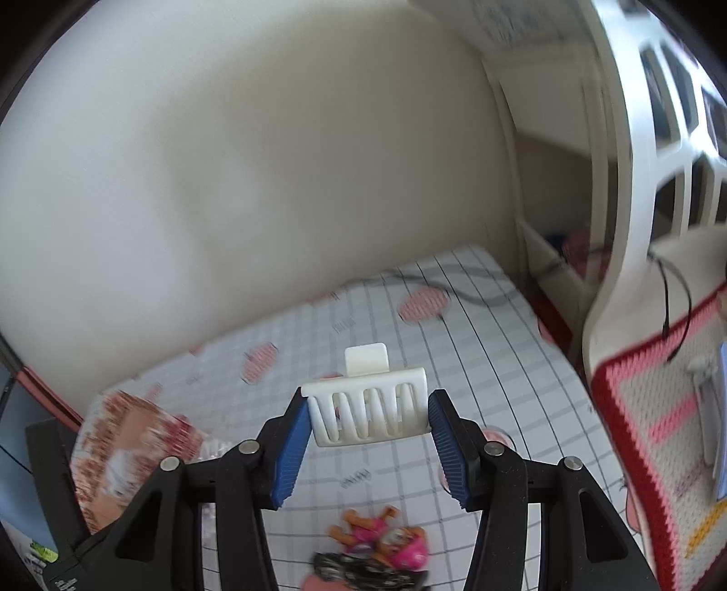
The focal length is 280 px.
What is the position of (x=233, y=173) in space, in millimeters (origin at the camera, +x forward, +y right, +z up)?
(351, -208, 226)

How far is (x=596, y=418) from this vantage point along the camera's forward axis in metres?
0.18

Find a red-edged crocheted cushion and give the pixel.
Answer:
[645, 409]

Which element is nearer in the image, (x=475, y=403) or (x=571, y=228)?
(x=475, y=403)

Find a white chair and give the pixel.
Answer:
(636, 182)

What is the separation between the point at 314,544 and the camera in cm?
19.6

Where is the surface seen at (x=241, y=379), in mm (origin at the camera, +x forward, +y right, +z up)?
(393, -195, -90)

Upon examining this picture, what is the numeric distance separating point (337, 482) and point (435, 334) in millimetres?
199

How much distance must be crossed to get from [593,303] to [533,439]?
0.20m

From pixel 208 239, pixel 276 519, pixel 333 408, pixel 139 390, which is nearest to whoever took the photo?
pixel 333 408

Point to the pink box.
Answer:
(132, 446)

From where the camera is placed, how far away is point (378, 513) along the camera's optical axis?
206 millimetres

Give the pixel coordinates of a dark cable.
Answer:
(477, 296)

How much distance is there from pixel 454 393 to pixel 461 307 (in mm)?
122

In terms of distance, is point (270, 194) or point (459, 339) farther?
point (270, 194)

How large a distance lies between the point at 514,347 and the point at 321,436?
0.24 m

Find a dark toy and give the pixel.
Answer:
(364, 573)

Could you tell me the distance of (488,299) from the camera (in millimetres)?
332

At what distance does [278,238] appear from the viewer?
43.5 centimetres

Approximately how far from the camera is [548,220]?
1.308 feet

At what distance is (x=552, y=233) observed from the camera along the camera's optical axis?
406 millimetres

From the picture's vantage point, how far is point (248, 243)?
433 millimetres
